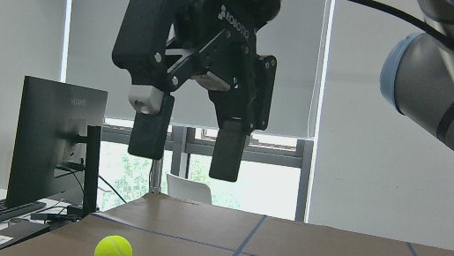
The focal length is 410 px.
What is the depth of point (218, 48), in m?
0.261
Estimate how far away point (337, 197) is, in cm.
228.5
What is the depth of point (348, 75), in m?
2.263
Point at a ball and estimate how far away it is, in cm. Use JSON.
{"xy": [114, 251], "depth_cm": 72.3}
